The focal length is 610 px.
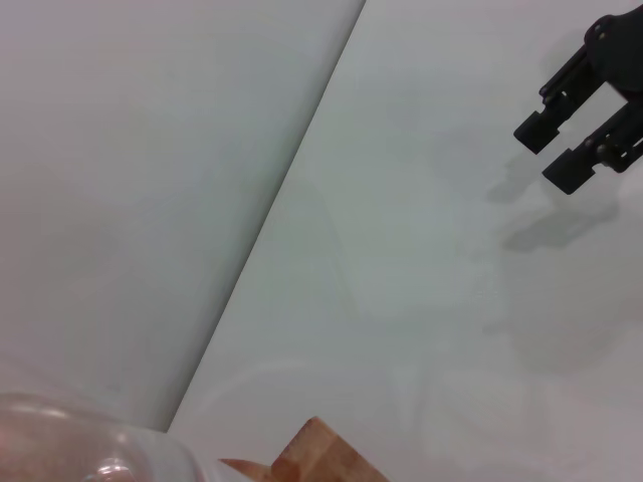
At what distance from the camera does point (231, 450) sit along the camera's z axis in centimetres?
36.8

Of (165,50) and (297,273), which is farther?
(297,273)

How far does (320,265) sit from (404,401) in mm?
112

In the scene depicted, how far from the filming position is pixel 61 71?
1.004 ft

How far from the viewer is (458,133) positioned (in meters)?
0.43

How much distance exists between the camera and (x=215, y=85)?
399mm

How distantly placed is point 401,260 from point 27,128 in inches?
8.92

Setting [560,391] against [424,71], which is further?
[424,71]

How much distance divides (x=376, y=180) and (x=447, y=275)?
9.7 cm

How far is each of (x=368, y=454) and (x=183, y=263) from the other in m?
0.16

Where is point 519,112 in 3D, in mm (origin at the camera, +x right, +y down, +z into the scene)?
(140, -90, 421)

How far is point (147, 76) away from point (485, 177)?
220 millimetres

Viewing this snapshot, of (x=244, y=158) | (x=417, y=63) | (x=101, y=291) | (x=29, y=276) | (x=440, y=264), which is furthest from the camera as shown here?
(x=417, y=63)

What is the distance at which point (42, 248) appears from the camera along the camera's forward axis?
0.31 meters

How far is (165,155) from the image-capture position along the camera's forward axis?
36.8 centimetres

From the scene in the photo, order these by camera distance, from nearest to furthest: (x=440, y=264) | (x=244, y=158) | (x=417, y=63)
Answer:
(x=440, y=264)
(x=244, y=158)
(x=417, y=63)

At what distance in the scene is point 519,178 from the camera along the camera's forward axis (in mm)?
394

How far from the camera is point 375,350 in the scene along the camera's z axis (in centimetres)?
36.8

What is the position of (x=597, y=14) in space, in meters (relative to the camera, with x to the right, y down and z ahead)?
(0.202, -0.164, 0.442)

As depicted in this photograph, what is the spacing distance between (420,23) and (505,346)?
0.959 ft

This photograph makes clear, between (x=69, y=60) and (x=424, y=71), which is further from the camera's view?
(x=424, y=71)

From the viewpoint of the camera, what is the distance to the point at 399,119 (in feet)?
1.51

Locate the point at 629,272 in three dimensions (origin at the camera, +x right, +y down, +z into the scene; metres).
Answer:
(0.171, 0.016, 0.336)
